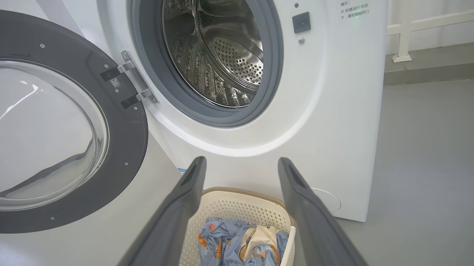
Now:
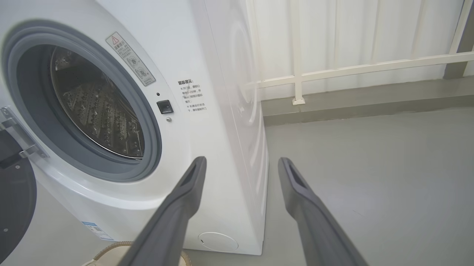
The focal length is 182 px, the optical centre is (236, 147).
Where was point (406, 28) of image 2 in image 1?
out of view
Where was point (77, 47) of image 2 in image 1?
out of view
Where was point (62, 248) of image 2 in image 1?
[158, 192]
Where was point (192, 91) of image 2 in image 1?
out of view
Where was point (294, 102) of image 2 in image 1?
[395, 59]
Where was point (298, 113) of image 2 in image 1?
[403, 71]
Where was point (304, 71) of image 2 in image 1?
[414, 19]
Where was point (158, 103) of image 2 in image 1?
[294, 18]
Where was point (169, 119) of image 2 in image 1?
[302, 40]
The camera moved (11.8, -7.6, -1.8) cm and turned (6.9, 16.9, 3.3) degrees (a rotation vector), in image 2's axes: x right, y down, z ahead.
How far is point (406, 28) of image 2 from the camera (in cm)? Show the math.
Same point in image 1: out of view, so can't triangulate
Estimated depth ≈ 86.1 cm
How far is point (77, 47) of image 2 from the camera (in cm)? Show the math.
Same point in image 1: out of view, so can't triangulate
Estimated depth ≈ 26.1 cm
